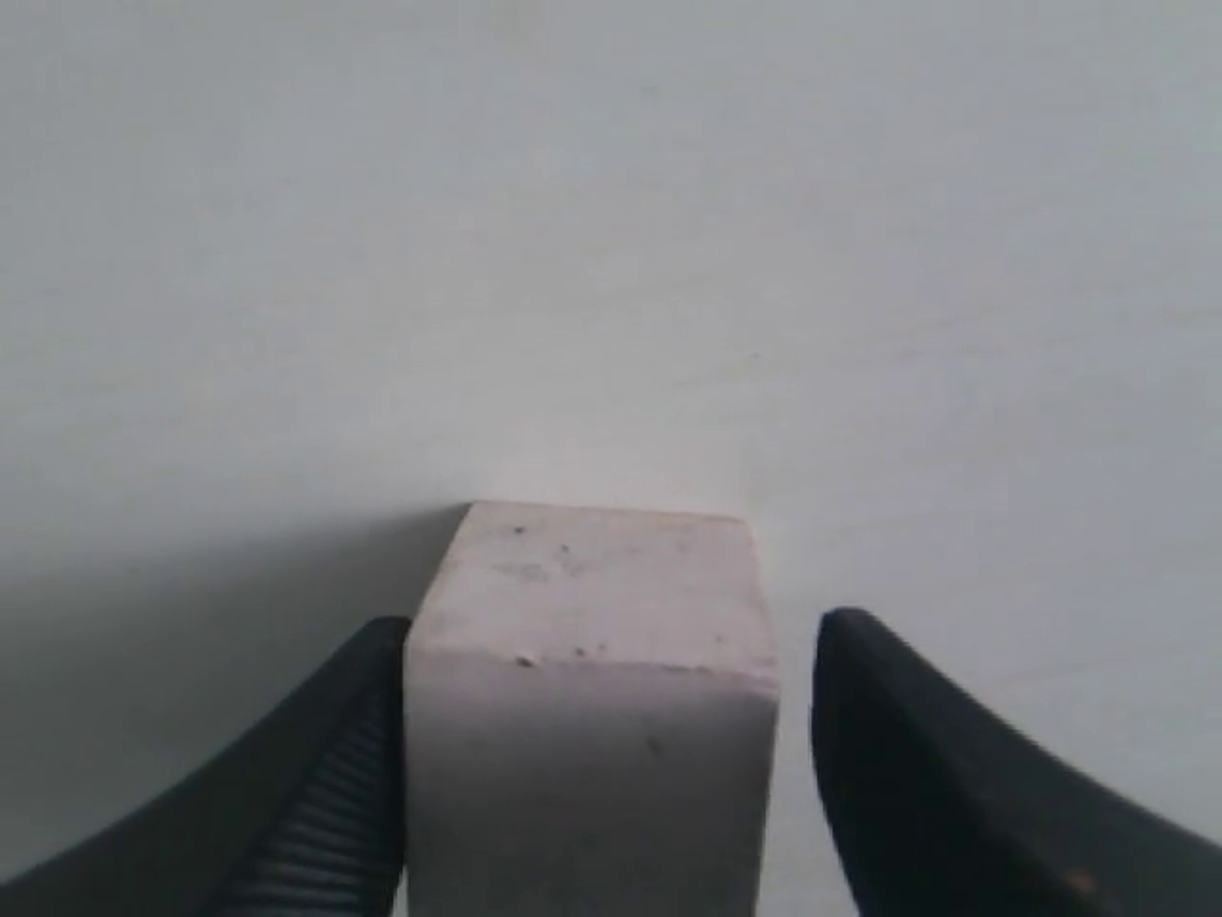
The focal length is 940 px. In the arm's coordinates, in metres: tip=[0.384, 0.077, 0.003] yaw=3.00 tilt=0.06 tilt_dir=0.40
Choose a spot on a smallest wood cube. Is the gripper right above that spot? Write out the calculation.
Smallest wood cube: at (594, 690)
Spot straight below the gripper: (619, 685)
Gap right in the image: about -0.003 m
Gap up in the image: about 0.013 m
Image right, in the arm's axes = (cos(yaw), sin(yaw)) = (cos(3.00), sin(3.00)) = (-0.990, 0.141)
Image up, in the arm's axes = (-sin(yaw), cos(yaw)) = (-0.141, -0.990)
Move = gap right * image right + gap up * image up = -0.003 * (-0.990, 0.141) + 0.013 * (-0.141, -0.990) = (0.001, -0.013) m
New position = tip + move = (0.384, 0.077) + (0.001, -0.013) = (0.385, 0.064) m
Distance to move = sqrt(0.001^2 + (-0.013)^2) = 0.013 m
Lined up (within 0.02 m)? 0.013 < 0.02, so yes
